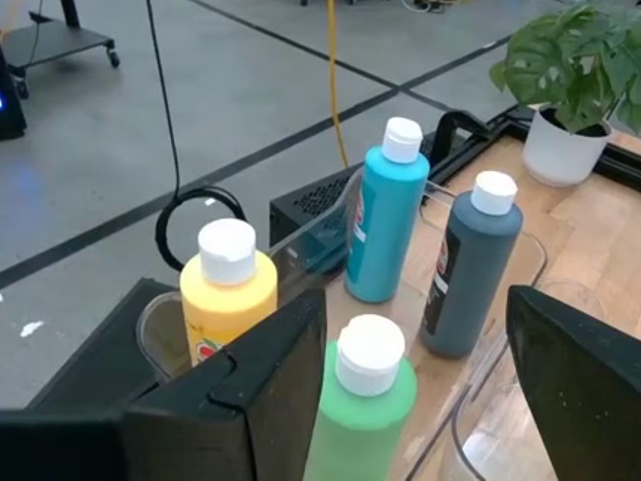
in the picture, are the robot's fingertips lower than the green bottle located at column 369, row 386 no
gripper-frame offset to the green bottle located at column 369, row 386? left by 1.0 centimeters, then down by 7.9 centimeters, then forward by 6.7 centimeters
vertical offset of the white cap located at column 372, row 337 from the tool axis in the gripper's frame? down by 6.0 centimeters
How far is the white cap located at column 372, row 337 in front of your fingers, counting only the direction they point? 7.4 centimeters
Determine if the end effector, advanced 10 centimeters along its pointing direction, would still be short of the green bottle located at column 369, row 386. no
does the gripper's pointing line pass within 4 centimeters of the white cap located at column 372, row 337 no
